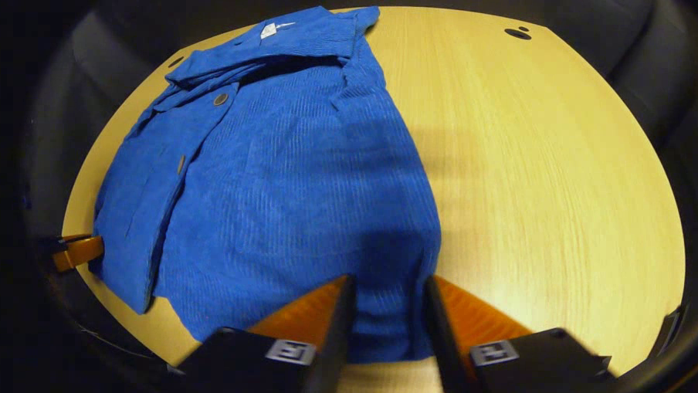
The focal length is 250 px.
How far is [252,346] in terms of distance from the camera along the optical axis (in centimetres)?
6.7

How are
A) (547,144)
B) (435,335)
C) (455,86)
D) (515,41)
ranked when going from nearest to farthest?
(435,335), (547,144), (455,86), (515,41)

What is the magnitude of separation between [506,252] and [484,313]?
0.06m

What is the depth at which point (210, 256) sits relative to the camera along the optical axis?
6.00 inches

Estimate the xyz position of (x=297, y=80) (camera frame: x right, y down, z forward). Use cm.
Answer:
(-6.1, -14.1, 24.0)

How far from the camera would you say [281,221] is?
159mm

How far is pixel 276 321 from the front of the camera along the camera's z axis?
0.09m

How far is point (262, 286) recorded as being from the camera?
14.0 cm

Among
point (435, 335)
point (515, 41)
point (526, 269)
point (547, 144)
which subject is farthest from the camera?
point (515, 41)

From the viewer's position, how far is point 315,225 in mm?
155

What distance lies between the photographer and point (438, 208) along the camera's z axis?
0.508 feet

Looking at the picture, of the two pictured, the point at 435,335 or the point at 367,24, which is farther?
the point at 367,24

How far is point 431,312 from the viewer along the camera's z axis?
0.343 ft

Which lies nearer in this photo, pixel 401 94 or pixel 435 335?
pixel 435 335

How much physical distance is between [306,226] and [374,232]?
0.04 metres

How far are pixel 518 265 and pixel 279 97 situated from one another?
0.869 feet

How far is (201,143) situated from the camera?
0.698 feet

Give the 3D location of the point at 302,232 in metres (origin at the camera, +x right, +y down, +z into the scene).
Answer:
(-0.030, 0.025, 0.154)

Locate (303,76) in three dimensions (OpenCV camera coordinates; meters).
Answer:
(-0.055, -0.149, 0.243)

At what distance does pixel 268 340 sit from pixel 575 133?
11.56 inches

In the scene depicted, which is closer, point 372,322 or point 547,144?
point 372,322

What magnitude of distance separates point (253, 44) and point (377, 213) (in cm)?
43.0
